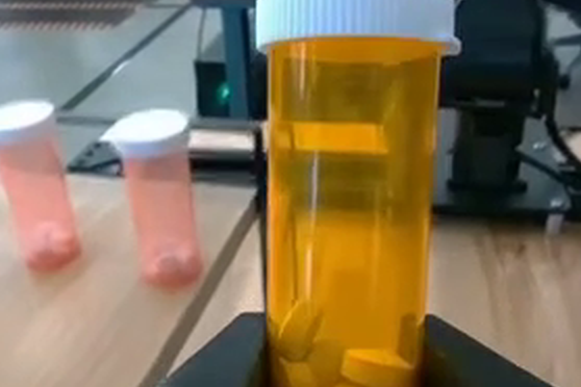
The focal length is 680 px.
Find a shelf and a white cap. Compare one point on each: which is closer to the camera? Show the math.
Shelf: pixel (34, 300), depth: about 25.4 cm
White cap: pixel (357, 13), depth: about 8.6 cm
Depths: 8.6 < 25.4
Answer: white cap
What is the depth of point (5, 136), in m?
0.252
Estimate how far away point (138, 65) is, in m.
3.551
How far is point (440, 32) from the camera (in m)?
0.090
